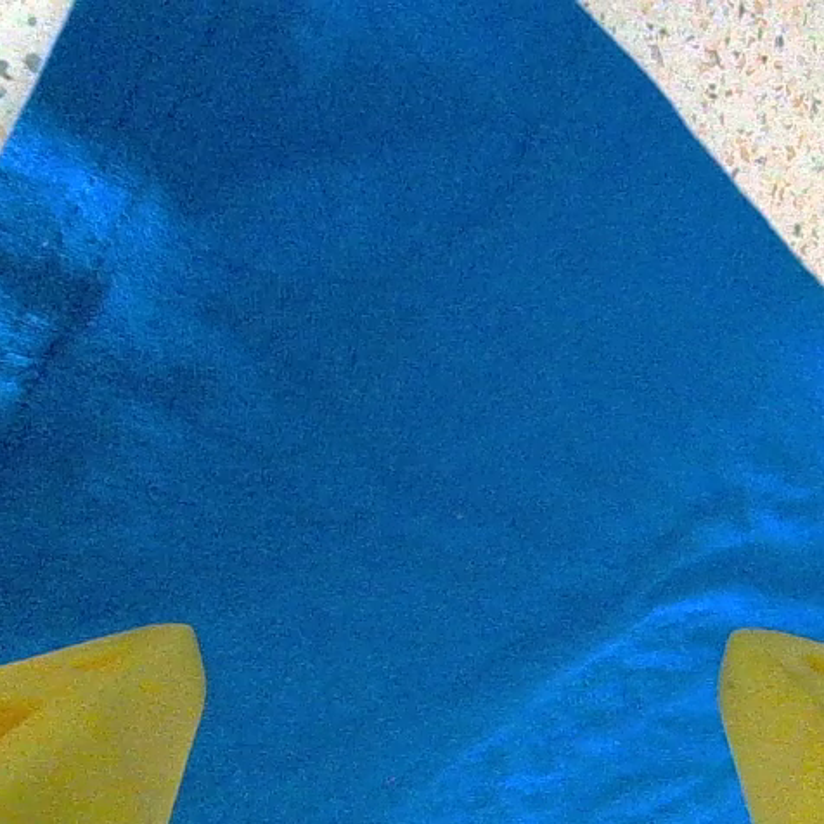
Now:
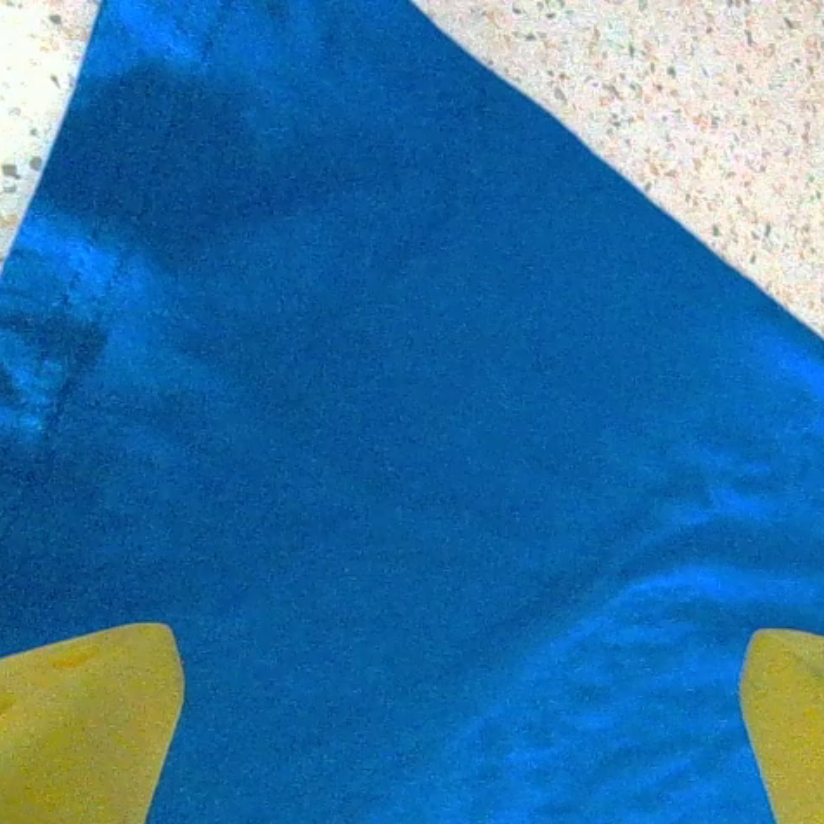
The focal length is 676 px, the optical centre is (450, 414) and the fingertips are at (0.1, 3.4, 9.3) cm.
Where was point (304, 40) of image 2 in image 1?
out of view
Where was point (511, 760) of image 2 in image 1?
[510, 784]
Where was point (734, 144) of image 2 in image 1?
out of view
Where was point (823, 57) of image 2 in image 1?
out of view
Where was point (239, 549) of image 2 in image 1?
[242, 548]
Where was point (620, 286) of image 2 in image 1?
[690, 281]
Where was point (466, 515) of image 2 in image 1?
[496, 524]
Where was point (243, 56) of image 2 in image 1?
out of view
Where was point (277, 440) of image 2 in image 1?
[296, 427]
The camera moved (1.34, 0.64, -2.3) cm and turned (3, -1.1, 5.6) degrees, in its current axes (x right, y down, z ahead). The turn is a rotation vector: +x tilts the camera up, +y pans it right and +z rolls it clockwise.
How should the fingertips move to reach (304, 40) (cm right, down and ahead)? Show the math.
Match in image 1: out of view, so can't triangulate
Estimated depth ~ 14.8 cm
Right of the camera = (x - centre x) * depth / focal length = (304 - 450) * 14.8 / 676 = -3.2 cm
Down from the camera = (y - centre y) * depth / focal length = (40 - 414) * 14.8 / 676 = -8.2 cm
From the fingertips = (right, down, depth) - fingertips = (-3.2, -8.2, 14.8) - (0.1, 3.4, 9.3) = (-3.3, -11.6, 5.5) cm
Between the fingers? no
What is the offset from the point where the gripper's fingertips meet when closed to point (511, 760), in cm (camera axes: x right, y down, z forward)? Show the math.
Match in image 1: (510, 784)
Lens distortion: small
Without the rotation = (510, 784) rotated by (-3, 1.1, -5.6) degrees = (564, 824)
Shift in y = 824 - 760 = 64 px
Pixels from centre = 824 - 414 = 410 px
Depth = (focal length * move down - pixels from centre * move ahead) / shift = (676 * 0.64 - 410 * (-2.3)) / 64 = (432.64 - (-943)) / 64 = 1375.64 / 64 = 21.5 cm
Right of the camera ~ 2.0 cm
Down from the camera ~ 11.1 cm
From the fingertips = (right, down, depth) - fingertips = (2.0, 11.1, 21.5) - (0.1, 3.4, 9.3) = (1.9, 7.7, 12.2) cm
Between the fingers? no
